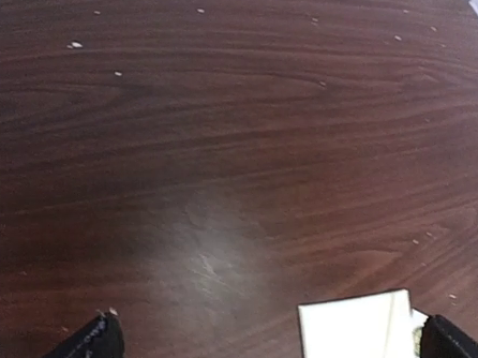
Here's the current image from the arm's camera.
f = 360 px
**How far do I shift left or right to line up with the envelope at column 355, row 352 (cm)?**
right by 7.1

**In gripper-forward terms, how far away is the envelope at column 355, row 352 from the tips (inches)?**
4.4

